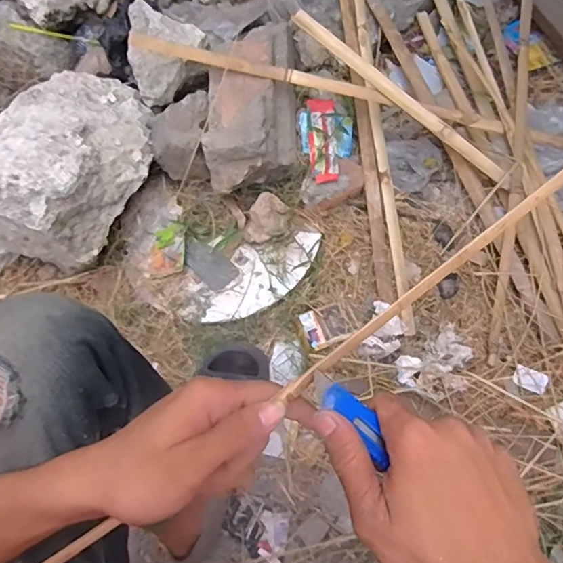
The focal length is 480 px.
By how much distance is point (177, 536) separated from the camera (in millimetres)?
676

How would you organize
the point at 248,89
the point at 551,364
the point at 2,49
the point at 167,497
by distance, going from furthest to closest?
the point at 2,49 > the point at 248,89 > the point at 551,364 > the point at 167,497

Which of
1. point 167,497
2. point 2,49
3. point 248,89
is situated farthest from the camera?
point 2,49

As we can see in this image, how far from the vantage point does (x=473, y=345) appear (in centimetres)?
79.6

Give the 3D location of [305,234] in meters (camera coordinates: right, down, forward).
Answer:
(0.049, -0.092, 0.919)

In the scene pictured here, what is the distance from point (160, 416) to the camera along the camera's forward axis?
1.022ft

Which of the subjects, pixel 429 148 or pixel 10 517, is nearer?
pixel 10 517

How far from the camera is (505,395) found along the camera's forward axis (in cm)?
75.4

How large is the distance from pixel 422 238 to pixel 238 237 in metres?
0.343

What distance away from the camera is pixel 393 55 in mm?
974

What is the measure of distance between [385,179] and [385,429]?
693 mm

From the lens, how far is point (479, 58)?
0.954 m

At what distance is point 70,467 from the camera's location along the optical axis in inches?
12.28

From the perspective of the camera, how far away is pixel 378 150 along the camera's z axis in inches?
36.08

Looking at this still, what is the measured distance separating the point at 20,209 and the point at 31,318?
1.515 ft

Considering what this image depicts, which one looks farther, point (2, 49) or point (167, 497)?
point (2, 49)

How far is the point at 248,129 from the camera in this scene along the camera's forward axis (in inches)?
32.84

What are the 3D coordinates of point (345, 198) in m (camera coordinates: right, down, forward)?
(0.127, -0.162, 0.928)

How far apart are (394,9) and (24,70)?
0.772m

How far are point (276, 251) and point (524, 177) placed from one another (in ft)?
1.557

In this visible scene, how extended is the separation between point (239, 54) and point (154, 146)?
224mm

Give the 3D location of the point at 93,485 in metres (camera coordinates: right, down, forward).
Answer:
(-0.105, 0.115, 0.297)

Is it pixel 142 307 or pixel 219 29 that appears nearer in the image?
pixel 142 307
